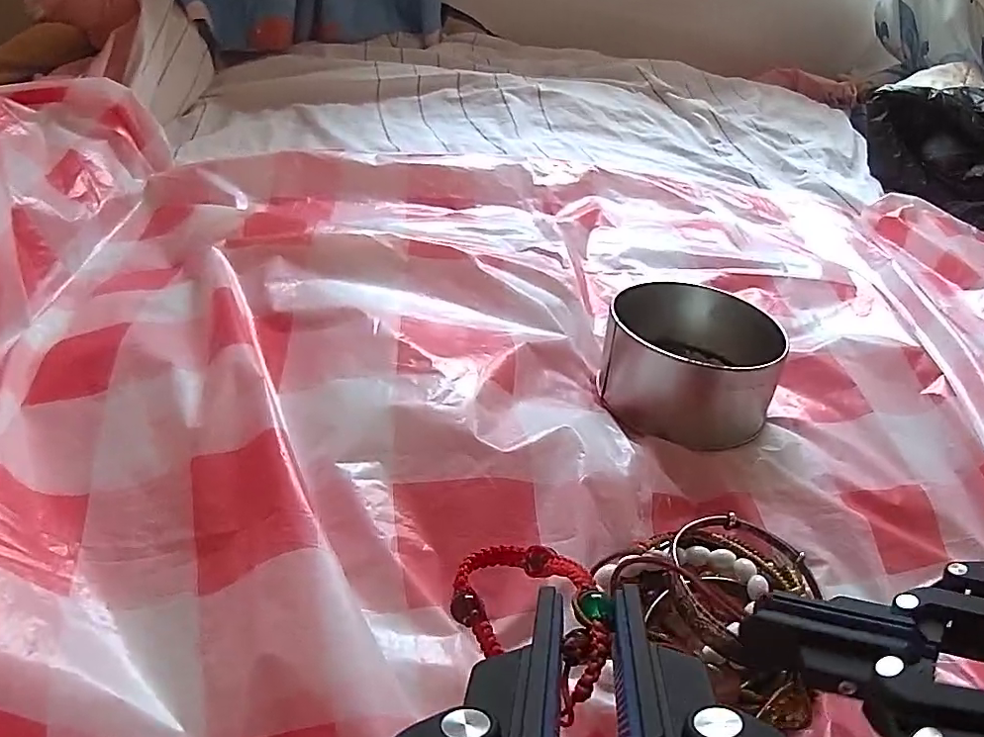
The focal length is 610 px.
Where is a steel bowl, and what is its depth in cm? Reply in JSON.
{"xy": [690, 368], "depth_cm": 28.1}
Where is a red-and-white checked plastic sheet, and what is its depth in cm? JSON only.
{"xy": [150, 457], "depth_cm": 20.1}
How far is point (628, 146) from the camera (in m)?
0.71
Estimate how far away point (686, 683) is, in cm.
9.0
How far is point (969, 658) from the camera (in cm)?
15.7
